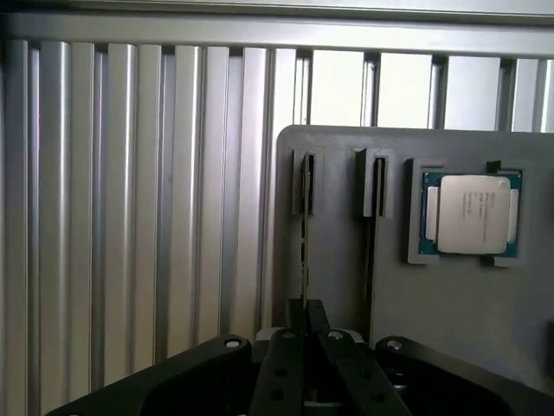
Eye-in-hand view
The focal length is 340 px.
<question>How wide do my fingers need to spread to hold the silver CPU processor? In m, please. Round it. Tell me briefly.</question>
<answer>Approximately 0.05 metres.</answer>
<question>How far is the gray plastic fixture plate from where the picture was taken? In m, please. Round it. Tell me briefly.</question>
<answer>It's about 0.20 metres away.</answer>
